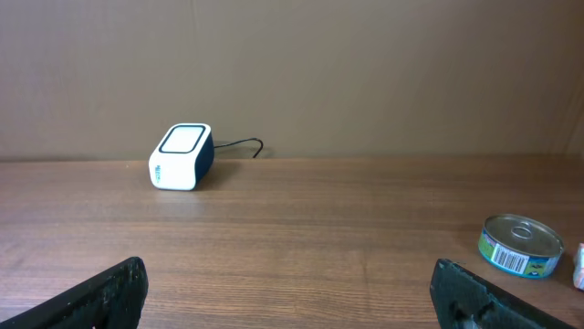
Before grasping the can, does the gripper need to go left? -> No
